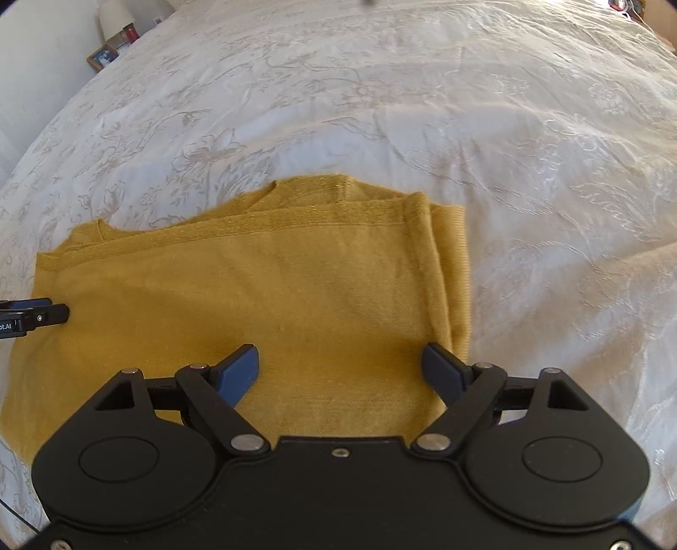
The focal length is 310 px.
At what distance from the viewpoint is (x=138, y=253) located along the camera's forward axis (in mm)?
211

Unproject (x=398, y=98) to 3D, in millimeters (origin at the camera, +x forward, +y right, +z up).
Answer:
(235, 47, 151)

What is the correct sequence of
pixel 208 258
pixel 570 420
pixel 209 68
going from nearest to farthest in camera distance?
pixel 570 420 → pixel 208 258 → pixel 209 68

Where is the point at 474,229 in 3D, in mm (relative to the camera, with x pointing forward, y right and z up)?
(169, 76, 27)

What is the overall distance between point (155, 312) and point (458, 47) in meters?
0.398

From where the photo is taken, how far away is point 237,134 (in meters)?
0.252

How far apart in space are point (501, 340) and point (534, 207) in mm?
87

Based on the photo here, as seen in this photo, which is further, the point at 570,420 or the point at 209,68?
the point at 209,68

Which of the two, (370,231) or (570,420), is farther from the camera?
(370,231)

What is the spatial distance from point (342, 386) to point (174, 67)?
0.659 m

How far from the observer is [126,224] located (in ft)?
0.793

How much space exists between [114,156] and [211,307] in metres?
0.320

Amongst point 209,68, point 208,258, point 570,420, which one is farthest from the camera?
point 209,68

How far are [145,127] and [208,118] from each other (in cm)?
13.4

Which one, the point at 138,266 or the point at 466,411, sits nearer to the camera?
the point at 466,411

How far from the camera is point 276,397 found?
0.460 ft

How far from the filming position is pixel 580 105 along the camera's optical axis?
0.197m

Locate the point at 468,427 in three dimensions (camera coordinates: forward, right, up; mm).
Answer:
(60, 28, -33)

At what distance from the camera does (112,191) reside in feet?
0.887

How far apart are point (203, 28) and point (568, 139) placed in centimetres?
92.3

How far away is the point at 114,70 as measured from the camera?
0.640m

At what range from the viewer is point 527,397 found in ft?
0.258

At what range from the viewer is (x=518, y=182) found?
17.4 cm
